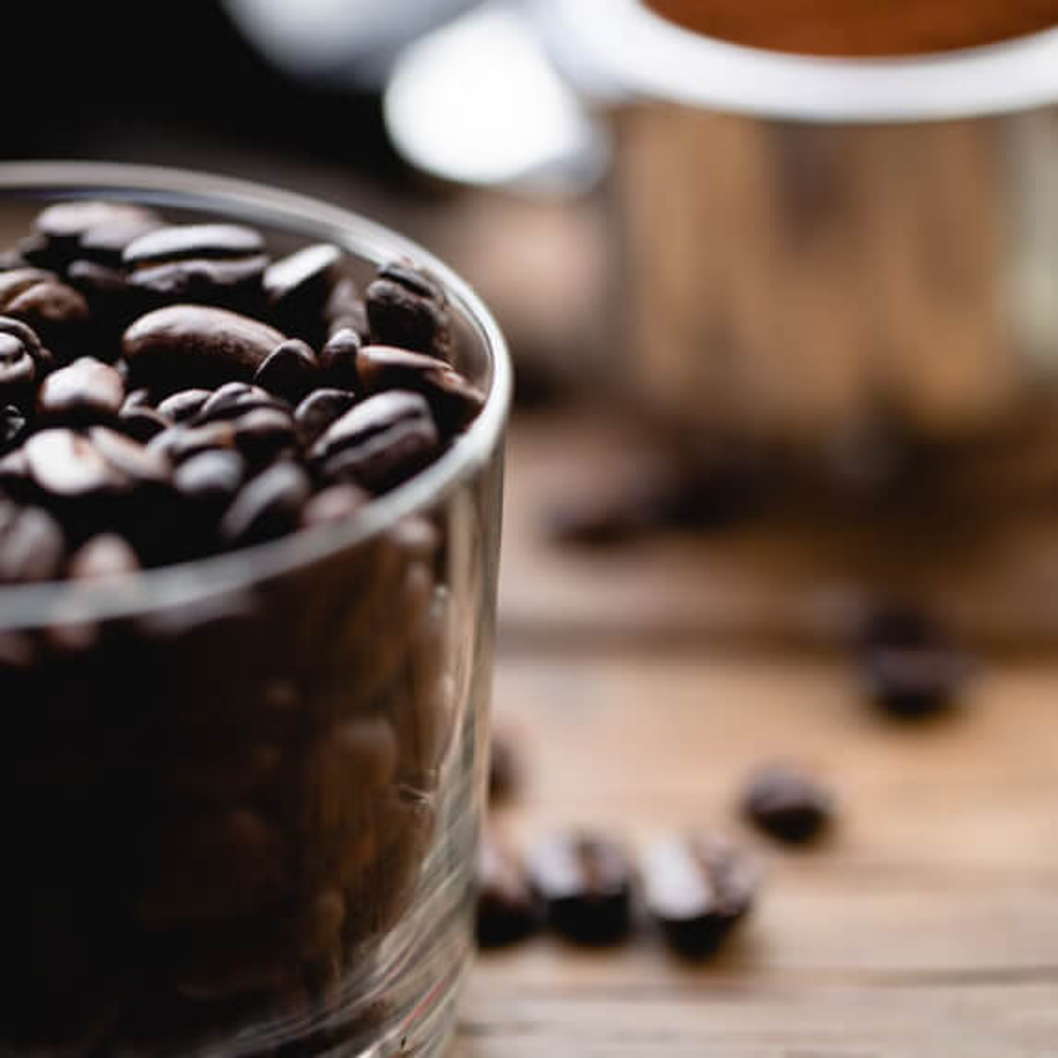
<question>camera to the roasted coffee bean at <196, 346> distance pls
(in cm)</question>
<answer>17</answer>
